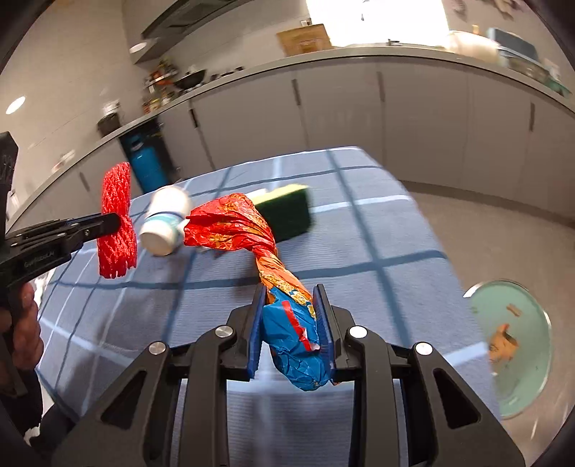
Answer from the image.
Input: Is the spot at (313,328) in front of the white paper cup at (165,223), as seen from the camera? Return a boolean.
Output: true
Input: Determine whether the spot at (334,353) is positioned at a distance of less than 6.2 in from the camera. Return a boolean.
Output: true
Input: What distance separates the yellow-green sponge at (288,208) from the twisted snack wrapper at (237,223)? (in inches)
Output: I'd say 3.5 in.
